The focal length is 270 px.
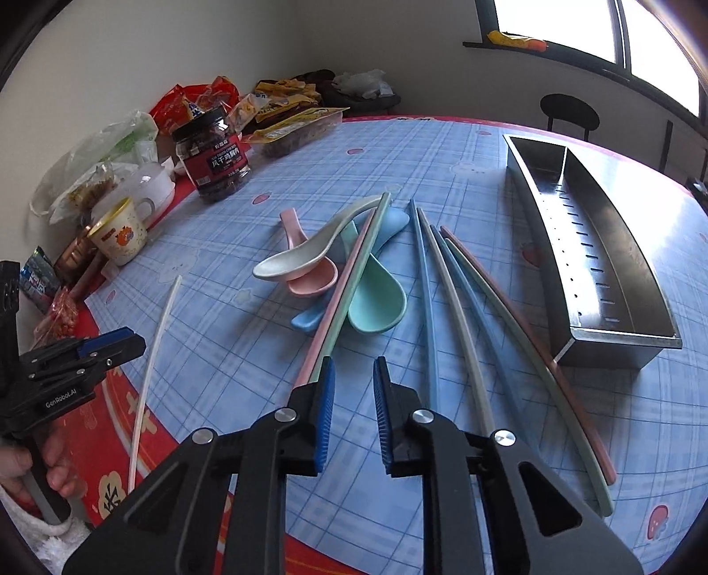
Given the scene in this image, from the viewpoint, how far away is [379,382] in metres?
0.099

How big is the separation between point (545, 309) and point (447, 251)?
0.278ft

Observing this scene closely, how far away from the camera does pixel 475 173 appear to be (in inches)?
10.82

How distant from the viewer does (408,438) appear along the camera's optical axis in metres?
0.071

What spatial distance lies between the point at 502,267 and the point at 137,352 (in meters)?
0.289

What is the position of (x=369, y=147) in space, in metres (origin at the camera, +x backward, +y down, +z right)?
(-0.378, -0.227, 0.027)

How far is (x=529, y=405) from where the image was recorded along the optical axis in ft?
0.377

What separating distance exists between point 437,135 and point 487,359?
0.385 meters

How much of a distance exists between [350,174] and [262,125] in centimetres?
63.0

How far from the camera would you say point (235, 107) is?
64.3 cm

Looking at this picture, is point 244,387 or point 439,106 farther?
point 439,106

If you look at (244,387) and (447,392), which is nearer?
(447,392)

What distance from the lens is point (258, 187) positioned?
0.364 m

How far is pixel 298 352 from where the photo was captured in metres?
0.170

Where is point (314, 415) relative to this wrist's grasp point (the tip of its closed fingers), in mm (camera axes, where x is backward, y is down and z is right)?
(50, 2, -13)

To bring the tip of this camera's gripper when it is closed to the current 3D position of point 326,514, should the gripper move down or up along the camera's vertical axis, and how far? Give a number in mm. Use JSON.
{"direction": "down", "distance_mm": 73}

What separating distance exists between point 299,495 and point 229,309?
153 mm

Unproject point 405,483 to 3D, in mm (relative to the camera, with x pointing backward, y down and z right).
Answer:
(-107, 92, 26)

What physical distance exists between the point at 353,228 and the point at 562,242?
18.2cm

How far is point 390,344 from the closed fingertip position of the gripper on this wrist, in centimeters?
3.9

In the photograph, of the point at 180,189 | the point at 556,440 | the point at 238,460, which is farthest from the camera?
the point at 180,189

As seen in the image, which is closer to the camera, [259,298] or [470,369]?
[470,369]

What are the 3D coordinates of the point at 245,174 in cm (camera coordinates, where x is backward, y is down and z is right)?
(-38.0, -19.1, -16.9)

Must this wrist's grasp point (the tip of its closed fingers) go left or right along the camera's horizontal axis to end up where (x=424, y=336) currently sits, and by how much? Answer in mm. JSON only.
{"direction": "right", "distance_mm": 42}

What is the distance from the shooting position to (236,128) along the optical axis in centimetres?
70.6

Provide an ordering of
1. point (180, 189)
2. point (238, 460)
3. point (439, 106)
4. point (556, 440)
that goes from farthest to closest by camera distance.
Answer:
point (439, 106) → point (180, 189) → point (556, 440) → point (238, 460)

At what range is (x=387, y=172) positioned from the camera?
0.308m
